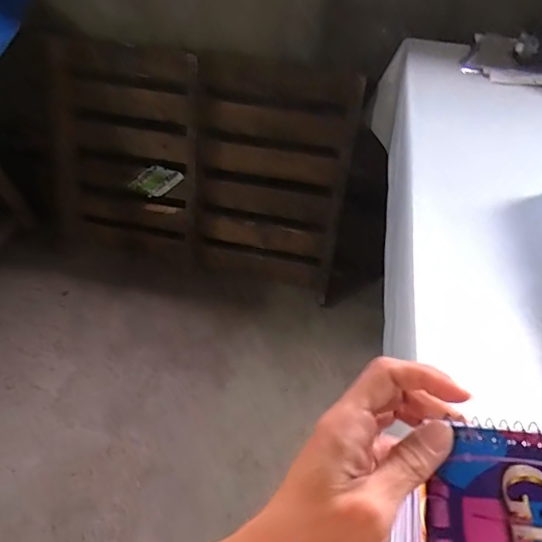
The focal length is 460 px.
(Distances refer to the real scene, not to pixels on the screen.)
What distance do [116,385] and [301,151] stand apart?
0.884 metres

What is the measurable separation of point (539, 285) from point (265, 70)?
1013 mm

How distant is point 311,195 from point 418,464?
128.0cm

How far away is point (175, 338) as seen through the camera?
4.851 feet

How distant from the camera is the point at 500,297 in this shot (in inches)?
22.72

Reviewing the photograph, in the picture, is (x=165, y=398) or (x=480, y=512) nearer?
(x=480, y=512)

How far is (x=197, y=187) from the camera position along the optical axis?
146.0cm

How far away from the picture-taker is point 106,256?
1602 mm

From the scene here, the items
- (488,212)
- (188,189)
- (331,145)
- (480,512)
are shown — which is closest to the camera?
(480,512)

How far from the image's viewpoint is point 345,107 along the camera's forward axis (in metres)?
1.280

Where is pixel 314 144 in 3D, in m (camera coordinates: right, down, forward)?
(0.129, -0.373, 1.348)

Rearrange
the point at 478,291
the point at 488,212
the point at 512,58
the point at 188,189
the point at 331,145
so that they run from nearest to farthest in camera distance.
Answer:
the point at 478,291
the point at 488,212
the point at 512,58
the point at 331,145
the point at 188,189

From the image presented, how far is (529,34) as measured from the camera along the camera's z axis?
102.8 cm

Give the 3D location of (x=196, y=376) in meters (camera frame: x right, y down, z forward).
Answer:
(-0.235, 0.331, 1.427)

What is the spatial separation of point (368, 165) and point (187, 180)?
0.572m

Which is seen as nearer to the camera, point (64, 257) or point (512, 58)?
point (512, 58)

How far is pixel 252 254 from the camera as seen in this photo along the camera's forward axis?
5.237 feet

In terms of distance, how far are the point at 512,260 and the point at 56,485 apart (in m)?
1.117

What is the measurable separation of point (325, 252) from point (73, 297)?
0.874 metres

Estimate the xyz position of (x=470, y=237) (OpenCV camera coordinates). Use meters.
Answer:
(0.279, -0.046, 0.640)

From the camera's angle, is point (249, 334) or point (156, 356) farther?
point (249, 334)

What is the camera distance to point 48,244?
1.593 metres

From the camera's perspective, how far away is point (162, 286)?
1.592 meters
